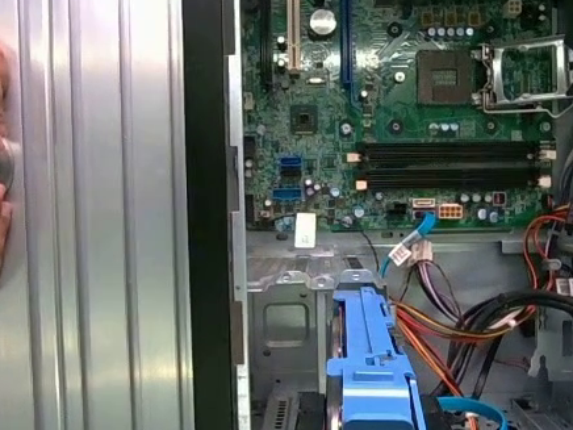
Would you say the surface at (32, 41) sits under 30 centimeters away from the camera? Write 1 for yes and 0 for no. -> 0
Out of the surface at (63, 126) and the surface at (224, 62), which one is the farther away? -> surface at (63, 126)
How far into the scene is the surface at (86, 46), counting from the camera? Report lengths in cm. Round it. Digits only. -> 43
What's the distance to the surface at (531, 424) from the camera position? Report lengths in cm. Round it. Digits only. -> 37
